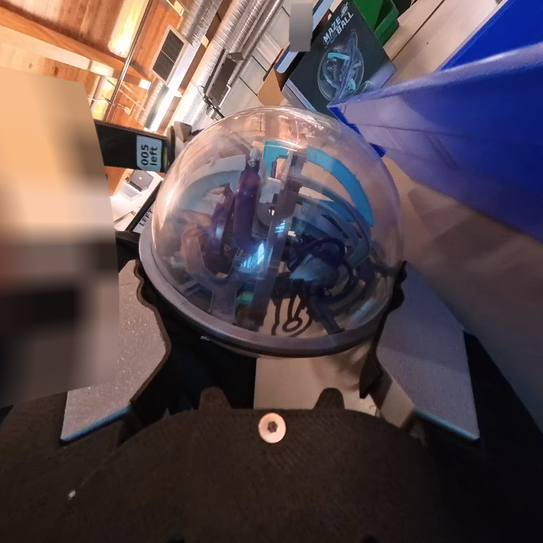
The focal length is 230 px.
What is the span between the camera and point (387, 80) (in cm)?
48.9

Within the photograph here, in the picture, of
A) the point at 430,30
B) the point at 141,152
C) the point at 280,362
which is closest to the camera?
the point at 280,362

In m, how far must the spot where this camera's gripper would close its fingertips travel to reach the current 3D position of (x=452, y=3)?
0.67

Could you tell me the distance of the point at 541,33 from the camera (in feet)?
0.55

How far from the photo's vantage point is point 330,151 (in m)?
0.11

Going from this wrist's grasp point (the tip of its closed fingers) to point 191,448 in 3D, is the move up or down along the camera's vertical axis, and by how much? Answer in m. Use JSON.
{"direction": "down", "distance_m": 0.050}

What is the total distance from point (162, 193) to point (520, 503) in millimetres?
151

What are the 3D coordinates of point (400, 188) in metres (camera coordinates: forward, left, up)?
(0.224, -0.127, 0.081)

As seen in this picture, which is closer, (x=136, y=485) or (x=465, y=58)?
(x=136, y=485)

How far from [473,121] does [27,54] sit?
14.608 ft

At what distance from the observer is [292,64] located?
49.3cm

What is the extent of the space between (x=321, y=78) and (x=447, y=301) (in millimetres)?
556

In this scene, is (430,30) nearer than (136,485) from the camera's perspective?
No

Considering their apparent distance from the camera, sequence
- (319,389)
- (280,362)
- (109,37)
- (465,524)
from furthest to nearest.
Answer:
(109,37) → (280,362) → (319,389) → (465,524)

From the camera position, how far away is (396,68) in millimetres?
481

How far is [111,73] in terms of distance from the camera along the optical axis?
326.3cm

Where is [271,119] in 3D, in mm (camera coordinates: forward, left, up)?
(113, 0, 75)

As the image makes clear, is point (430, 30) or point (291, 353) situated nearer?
point (291, 353)

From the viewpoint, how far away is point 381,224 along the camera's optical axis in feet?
0.35

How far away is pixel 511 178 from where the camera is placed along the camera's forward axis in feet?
0.25

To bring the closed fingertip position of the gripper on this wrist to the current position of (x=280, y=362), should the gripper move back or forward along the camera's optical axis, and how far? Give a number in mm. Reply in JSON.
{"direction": "forward", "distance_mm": 61}

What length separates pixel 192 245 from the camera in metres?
0.10

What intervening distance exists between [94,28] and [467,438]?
508.7 centimetres

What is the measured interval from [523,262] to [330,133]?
4.41 inches

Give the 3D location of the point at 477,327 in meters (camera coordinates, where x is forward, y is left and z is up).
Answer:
(0.109, -0.099, -0.027)

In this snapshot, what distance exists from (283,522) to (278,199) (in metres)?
0.09

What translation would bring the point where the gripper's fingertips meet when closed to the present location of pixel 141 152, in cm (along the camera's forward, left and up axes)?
(12.8, 16.0, 13.2)
